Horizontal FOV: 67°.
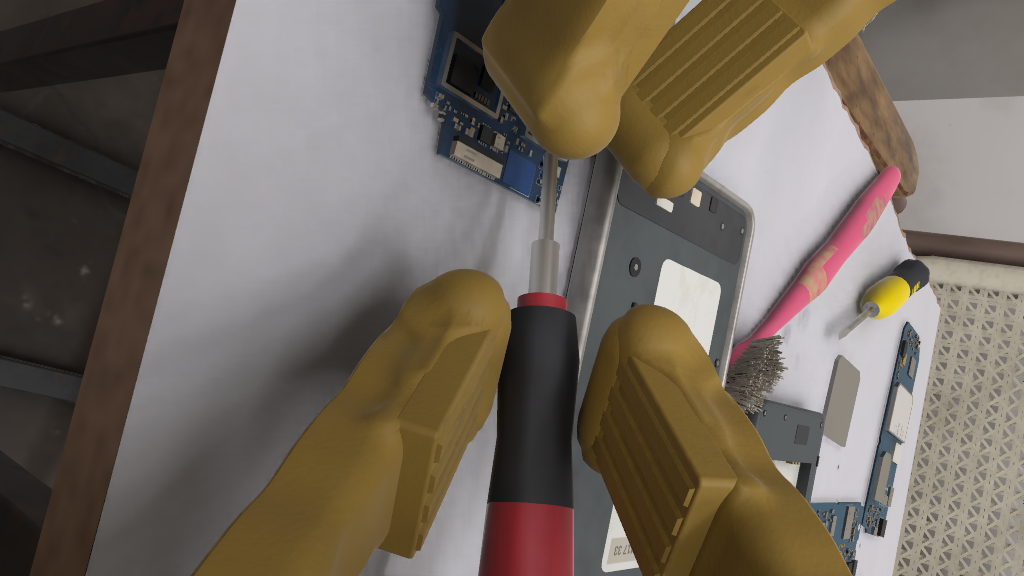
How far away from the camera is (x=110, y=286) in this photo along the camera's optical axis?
11.9 cm

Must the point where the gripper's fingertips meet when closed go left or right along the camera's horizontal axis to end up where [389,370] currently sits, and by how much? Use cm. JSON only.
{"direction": "left", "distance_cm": 2.2}

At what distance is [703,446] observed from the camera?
0.103 metres

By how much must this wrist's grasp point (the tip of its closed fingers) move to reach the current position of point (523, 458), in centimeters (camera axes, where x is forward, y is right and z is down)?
(-1.0, -0.4, 1.5)

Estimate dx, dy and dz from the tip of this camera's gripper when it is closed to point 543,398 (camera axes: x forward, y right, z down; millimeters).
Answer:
(-6, 0, 6)

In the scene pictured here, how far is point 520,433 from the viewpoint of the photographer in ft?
0.418

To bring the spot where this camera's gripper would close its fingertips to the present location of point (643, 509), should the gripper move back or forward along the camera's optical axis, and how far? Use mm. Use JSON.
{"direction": "back", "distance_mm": 25}

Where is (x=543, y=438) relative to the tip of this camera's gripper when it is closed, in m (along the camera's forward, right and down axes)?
(-0.008, -0.001, 0.012)

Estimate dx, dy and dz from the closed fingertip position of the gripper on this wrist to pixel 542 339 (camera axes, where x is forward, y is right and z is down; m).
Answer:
(-0.003, 0.000, -0.004)

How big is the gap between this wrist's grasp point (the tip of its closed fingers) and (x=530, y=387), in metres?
0.007

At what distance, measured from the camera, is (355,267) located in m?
0.134

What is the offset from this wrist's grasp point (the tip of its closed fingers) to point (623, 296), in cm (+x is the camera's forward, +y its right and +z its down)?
(5.3, 2.1, -1.1)

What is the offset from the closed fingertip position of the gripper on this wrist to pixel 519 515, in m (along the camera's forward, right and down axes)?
(-0.013, -0.004, 0.023)

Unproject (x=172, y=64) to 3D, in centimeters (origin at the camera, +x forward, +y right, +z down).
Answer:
(12.2, -5.3, -3.5)

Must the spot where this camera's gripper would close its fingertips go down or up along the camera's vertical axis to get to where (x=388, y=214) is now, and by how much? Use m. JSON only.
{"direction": "up", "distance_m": 0.026}

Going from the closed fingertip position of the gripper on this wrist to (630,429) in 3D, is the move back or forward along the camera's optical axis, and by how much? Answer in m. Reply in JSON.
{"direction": "back", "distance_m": 0.018}

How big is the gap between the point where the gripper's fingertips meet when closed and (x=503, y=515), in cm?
2.7

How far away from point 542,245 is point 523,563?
0.055 meters
